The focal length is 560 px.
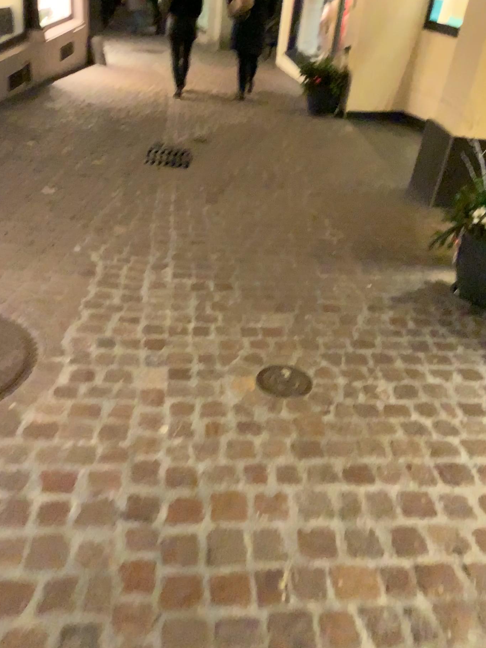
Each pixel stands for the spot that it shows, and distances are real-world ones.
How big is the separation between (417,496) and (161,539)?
722 millimetres

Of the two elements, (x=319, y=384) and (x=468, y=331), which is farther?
(x=468, y=331)

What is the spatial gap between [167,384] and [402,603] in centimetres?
102

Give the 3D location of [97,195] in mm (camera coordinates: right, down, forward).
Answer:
(-937, -831, 3622)

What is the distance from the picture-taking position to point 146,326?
2.31 metres

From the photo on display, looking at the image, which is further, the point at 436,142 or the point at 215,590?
the point at 436,142

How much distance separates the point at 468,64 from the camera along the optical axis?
370cm

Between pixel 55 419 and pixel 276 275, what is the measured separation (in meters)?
1.40

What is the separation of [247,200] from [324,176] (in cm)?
97

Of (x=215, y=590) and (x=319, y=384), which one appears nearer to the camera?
(x=215, y=590)

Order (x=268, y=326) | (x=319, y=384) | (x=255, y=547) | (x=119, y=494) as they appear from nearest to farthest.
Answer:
1. (x=255, y=547)
2. (x=119, y=494)
3. (x=319, y=384)
4. (x=268, y=326)

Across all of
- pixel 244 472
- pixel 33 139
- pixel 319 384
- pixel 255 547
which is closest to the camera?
pixel 255 547

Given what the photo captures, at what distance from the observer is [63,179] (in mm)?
3816

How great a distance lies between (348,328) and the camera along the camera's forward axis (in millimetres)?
2427

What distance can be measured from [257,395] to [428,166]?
8.82ft

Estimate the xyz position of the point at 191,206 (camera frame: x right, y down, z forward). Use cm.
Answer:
(-33, -76, 363)

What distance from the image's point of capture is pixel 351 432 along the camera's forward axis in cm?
183

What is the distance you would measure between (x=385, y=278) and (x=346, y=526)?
1.66 meters

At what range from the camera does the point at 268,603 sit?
129 cm

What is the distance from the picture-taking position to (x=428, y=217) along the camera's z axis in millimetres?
3835

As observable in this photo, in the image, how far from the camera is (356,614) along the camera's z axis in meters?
1.28

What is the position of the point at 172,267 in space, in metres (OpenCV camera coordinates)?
(-0.35, -0.28, 2.80)

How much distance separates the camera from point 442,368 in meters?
2.19
